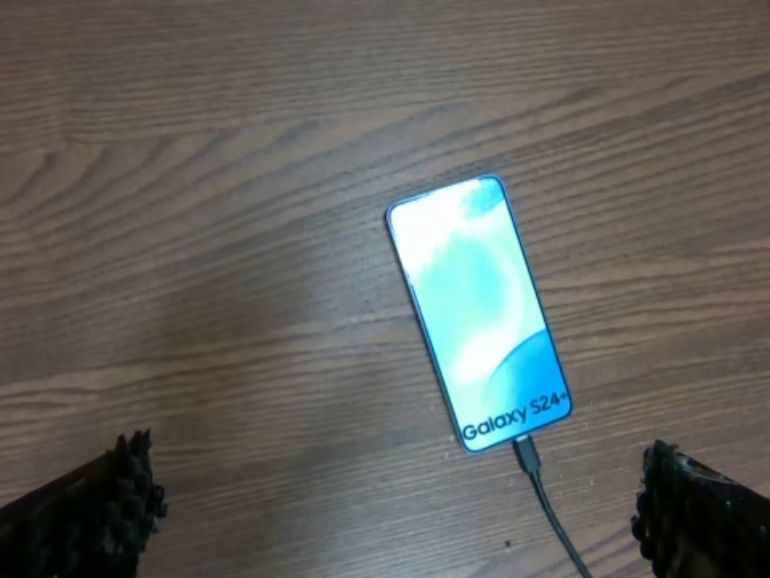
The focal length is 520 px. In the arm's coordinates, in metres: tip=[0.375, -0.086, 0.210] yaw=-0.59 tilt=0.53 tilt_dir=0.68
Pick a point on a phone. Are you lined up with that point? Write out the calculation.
Phone: at (451, 223)
Where the gripper would land: (334, 365)
Error right in the picture: about 0.068 m
Error up in the picture: about 0.085 m
Picture right, in the arm's axes = (cos(yaw), sin(yaw)) = (cos(-0.59), sin(-0.59)) = (0.831, -0.556)
Picture up, in the arm's axes = (-sin(yaw), cos(yaw)) = (0.556, 0.831)
Move = error right * picture right + error up * picture up = 0.068 * (0.831, -0.556) + 0.085 * (0.556, 0.831) = (0.104, 0.033) m
New position = tip + move = (0.375, -0.086) + (0.104, 0.033) = (0.479, -0.053) m
Distance to move = sqrt(0.104^2 + 0.033^2) = 0.109 m
Lined up (within 0.02 m)? 0.109 >= 0.02, so no
